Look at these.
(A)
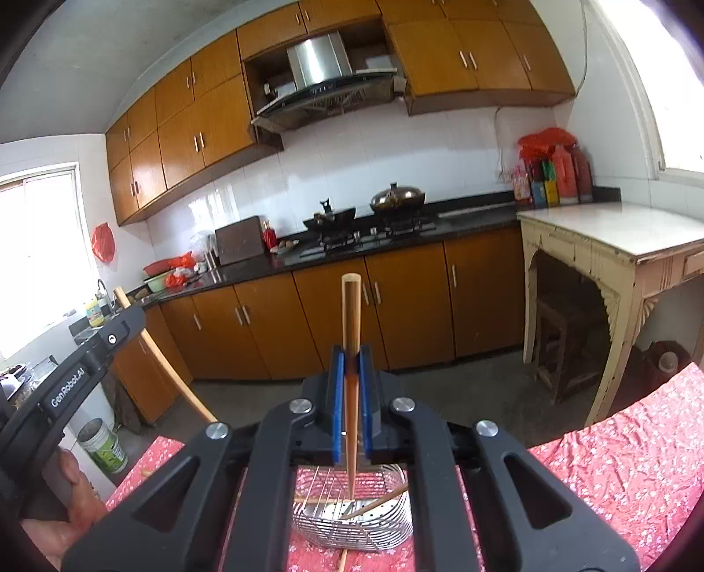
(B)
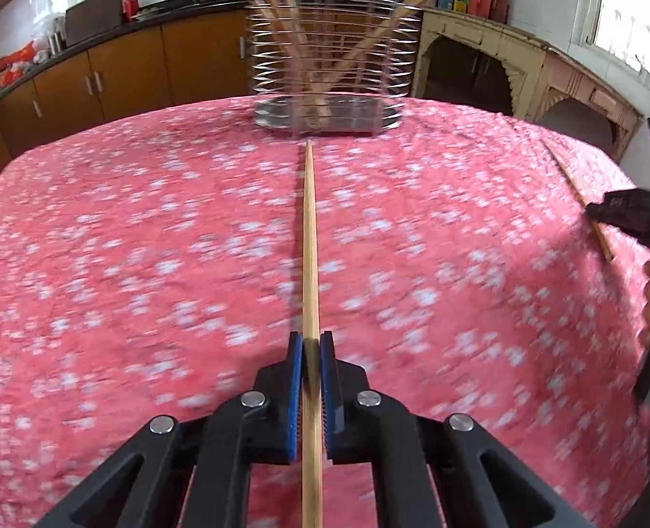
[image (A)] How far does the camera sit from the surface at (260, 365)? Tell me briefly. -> The surface at (260, 365) is at a depth of 1.55 m.
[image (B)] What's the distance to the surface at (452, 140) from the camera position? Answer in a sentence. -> The distance between the lens and the surface at (452, 140) is 0.27 m.
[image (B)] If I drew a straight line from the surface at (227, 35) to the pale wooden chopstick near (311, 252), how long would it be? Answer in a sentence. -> The vector from the surface at (227, 35) to the pale wooden chopstick near (311, 252) has a length of 1.24 m.
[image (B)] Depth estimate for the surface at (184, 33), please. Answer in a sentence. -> Looking through the camera, the surface at (184, 33) is about 0.83 m away.
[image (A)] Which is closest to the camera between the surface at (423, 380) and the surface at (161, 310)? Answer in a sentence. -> Between the surface at (423, 380) and the surface at (161, 310), the lens is nearest to the surface at (423, 380).
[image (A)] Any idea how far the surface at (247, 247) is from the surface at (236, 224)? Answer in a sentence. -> The straight-line distance between the surface at (247, 247) and the surface at (236, 224) is 0.20 m.
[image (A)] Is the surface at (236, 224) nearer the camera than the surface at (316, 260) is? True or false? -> false
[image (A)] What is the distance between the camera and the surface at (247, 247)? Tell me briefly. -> The depth at the surface at (247, 247) is 1.80 m.
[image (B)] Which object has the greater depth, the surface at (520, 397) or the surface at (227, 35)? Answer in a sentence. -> Of the pair the surface at (520, 397) and the surface at (227, 35), the one farther out is the surface at (227, 35).
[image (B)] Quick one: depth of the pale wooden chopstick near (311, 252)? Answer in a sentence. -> The picture puts the pale wooden chopstick near (311, 252) at a depth of 0.15 m.
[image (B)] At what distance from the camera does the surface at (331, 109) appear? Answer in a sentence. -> In camera coordinates, the surface at (331, 109) has a depth of 0.24 m.
